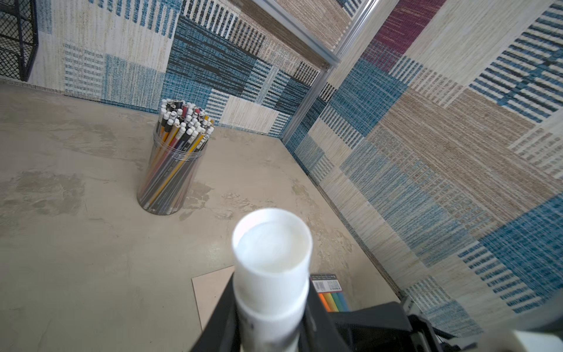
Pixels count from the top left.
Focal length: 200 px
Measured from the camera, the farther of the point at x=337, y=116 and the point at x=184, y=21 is the point at x=337, y=116.
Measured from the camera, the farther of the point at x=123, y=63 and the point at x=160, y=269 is the point at x=123, y=63.
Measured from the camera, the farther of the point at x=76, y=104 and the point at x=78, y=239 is the point at x=76, y=104.
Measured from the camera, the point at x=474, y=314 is 20.2 in away.
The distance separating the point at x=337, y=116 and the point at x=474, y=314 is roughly 26.5 in.
